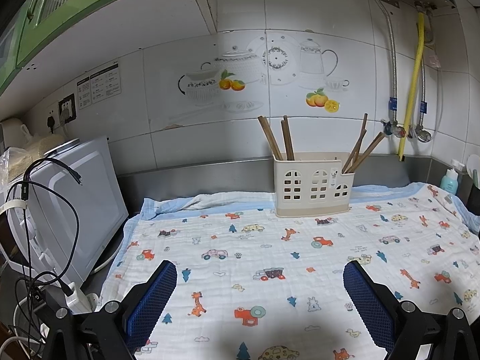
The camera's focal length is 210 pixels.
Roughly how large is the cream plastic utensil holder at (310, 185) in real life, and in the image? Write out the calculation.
Physical size ≈ 15.7 cm
Opposite edges: (313, 152), (315, 216)
Size in pixels = √((315 − 313)² + (216 − 152)²) = 64 px
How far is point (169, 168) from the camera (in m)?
0.53
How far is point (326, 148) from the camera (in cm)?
57.0
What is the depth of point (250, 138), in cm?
53.7
